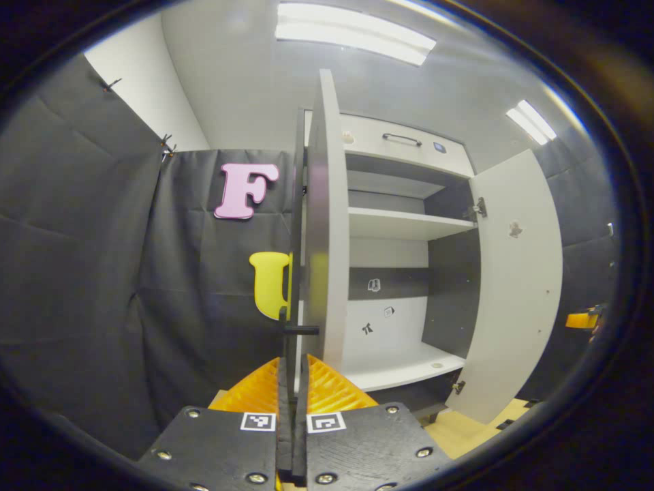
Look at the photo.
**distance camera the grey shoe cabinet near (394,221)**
The depth is 23.3 centimeters.

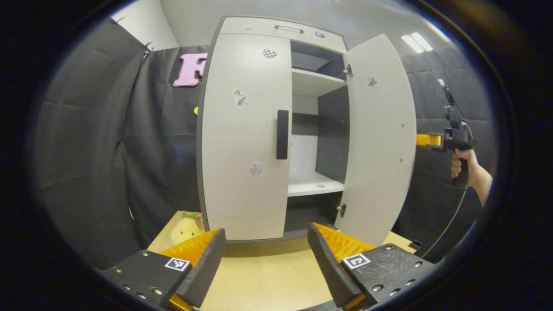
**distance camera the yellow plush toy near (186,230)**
The depth is 46.3 centimeters.

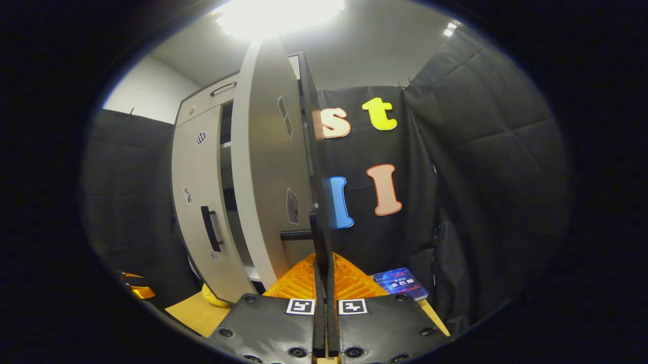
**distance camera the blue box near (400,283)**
The depth is 50.9 centimeters.

